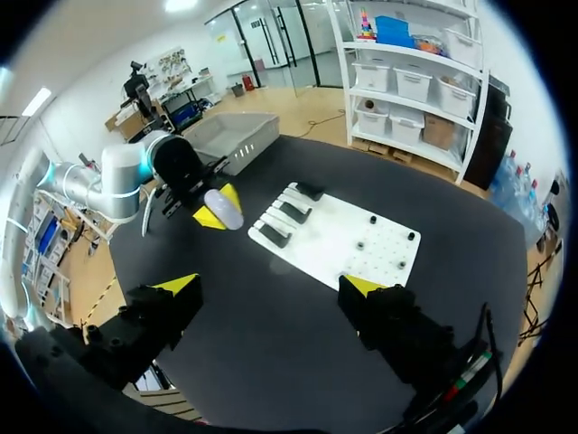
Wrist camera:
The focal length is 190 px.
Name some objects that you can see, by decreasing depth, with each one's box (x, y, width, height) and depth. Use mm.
red fire extinguisher: [242, 74, 13, 17], 3659 mm
white storage bin: [356, 100, 33, 37], 1359 mm
white storage bin: [390, 106, 34, 39], 1146 mm
white metal shelf: [350, 86, 125, 44], 1062 mm
white storage bin: [352, 61, 38, 31], 1051 mm
gray plastic crate: [184, 113, 96, 62], 655 mm
black plastic clip: [295, 183, 29, 19], 362 mm
black plastic clip: [279, 202, 33, 22], 354 mm
black plastic clip: [259, 223, 33, 26], 333 mm
white pegboard: [248, 183, 173, 107], 318 mm

